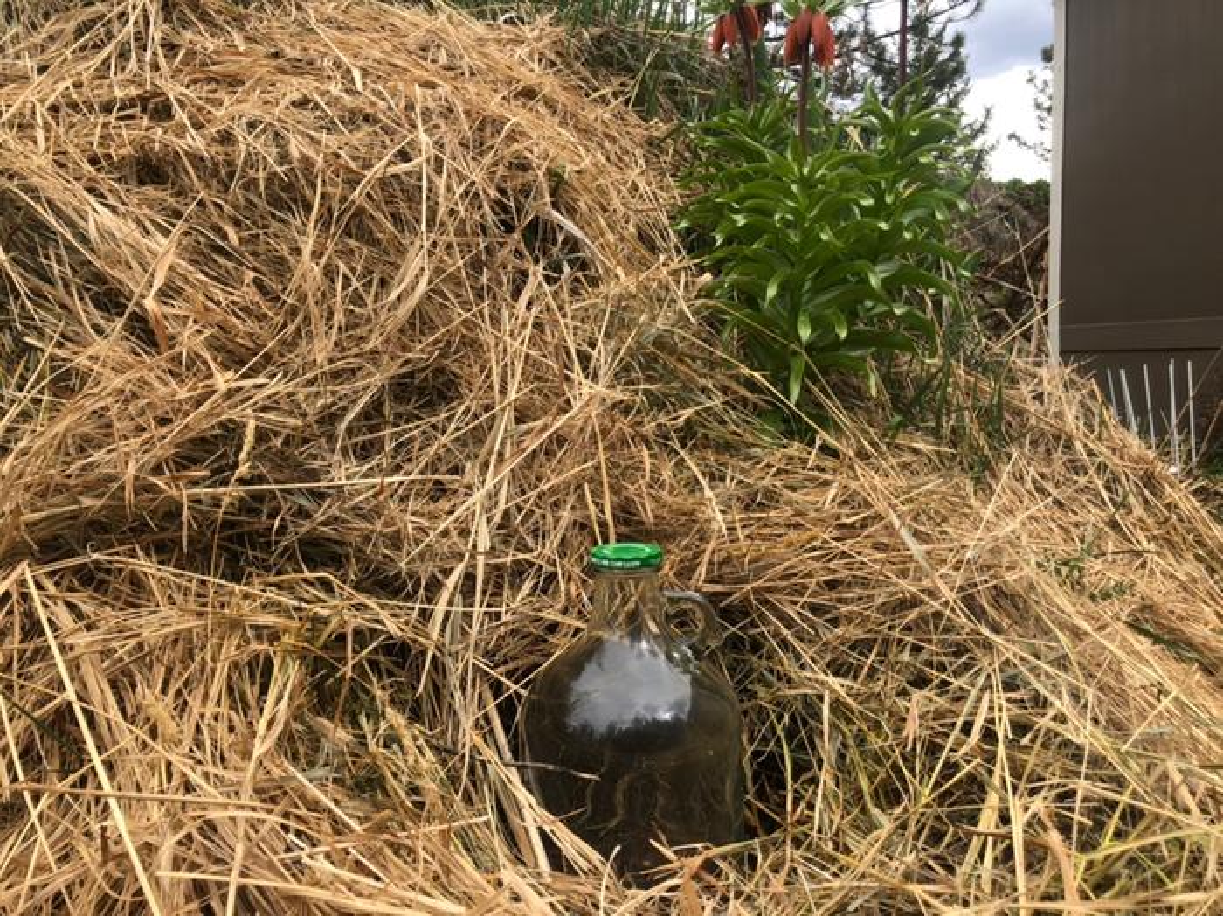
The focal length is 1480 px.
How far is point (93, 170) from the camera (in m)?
1.391
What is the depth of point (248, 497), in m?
1.214
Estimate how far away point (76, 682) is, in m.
1.094
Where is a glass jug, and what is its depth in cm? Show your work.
Pixel: (638, 722)
Endpoints: (621, 544), (645, 869)
Size in pixels = √((645 - 621)² + (869 - 544)²) = 326 px
Actual size ≈ 24.2 cm
Depth = focal length × actual size / size in pixels = 1480 × 24.2 / 326 = 109.9 cm
